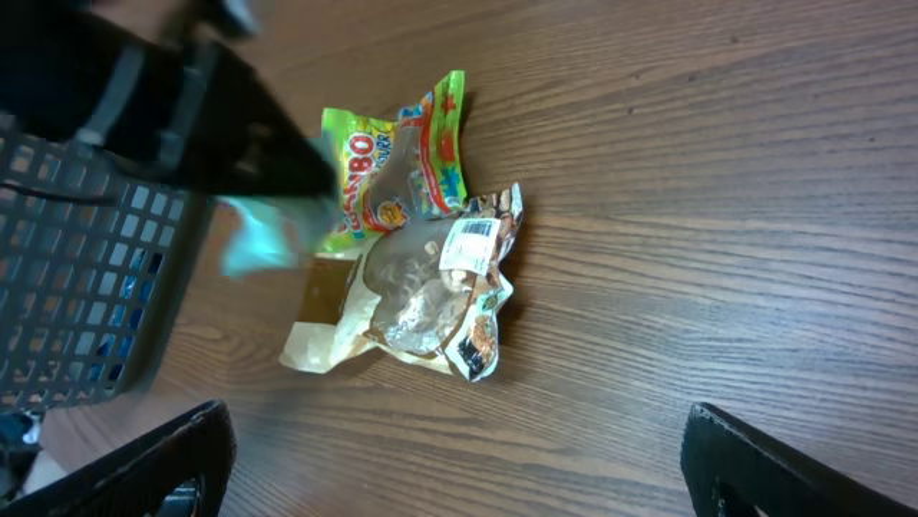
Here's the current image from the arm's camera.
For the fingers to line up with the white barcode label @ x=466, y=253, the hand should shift 0.8 cm right.
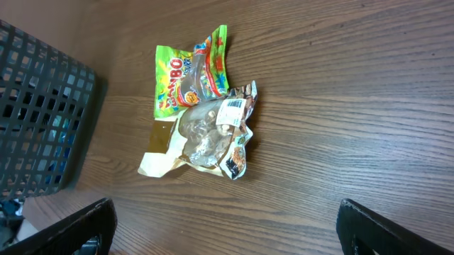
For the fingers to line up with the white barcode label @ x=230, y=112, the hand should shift 0.8 cm right.
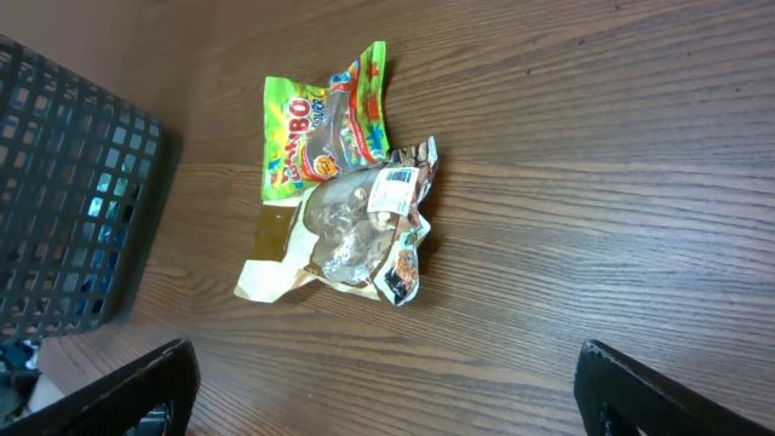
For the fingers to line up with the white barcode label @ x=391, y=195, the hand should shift 0.5 cm right.
